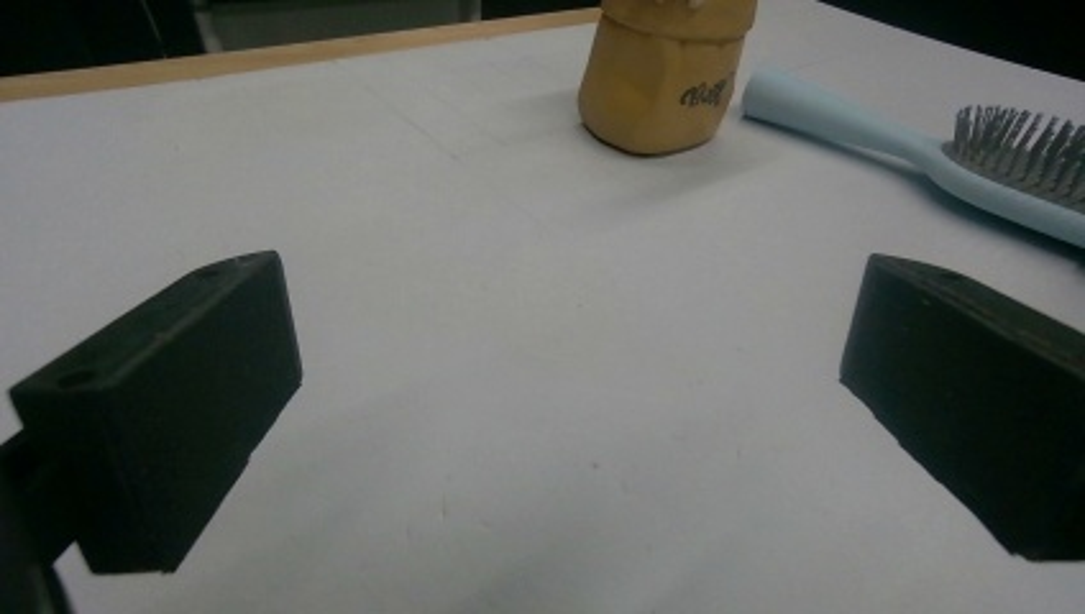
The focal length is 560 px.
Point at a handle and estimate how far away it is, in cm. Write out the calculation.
Location: (784, 101)
Opposite edges: (745, 88), (929, 143)
Apparent span = √((929 - 745)² + (143 - 88)²) = 192 px
Real span ≈ 10.2 cm
Distance = focal length · real span / apparent span = 560 · 10.2 / 192 = 29.8 cm
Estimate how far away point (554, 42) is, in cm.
42.8
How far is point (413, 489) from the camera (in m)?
0.142
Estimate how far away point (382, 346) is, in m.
0.178
